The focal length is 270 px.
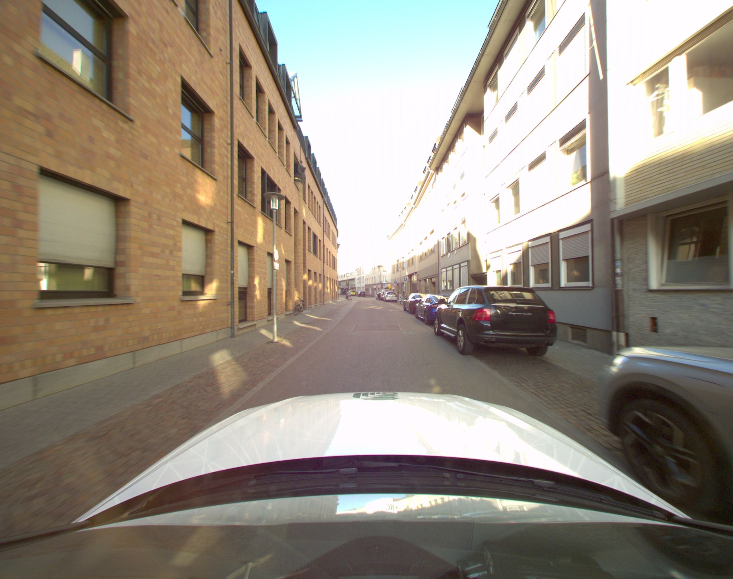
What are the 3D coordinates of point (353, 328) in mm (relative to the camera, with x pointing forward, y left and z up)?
(11383, 750, -1654)

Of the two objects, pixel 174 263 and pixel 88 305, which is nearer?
pixel 88 305

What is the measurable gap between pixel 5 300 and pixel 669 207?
35.6 feet

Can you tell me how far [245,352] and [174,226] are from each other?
3634 millimetres

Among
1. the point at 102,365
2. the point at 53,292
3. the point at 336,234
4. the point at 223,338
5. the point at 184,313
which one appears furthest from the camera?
the point at 336,234

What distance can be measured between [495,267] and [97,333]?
43.0 ft

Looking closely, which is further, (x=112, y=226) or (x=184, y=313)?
(x=184, y=313)

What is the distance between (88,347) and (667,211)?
36.0 ft

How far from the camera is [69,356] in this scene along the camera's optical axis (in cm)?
452

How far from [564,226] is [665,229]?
255cm

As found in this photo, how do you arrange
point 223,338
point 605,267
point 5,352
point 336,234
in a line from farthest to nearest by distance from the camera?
1. point 336,234
2. point 223,338
3. point 605,267
4. point 5,352

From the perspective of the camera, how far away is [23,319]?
396cm

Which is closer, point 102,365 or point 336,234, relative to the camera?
point 102,365

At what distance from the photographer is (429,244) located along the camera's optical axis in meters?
26.9

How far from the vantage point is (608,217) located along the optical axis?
599 cm

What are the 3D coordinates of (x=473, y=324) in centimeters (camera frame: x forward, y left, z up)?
(607, -227, -81)

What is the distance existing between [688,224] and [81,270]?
1250cm

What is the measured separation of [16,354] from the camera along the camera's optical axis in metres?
3.87

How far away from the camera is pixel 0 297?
12.2 feet

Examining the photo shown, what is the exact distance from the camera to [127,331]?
5.57m

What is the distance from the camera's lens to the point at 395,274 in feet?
173

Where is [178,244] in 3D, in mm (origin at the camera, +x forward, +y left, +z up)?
(7058, 4975, 1112)

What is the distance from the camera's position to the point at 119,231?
5686 mm
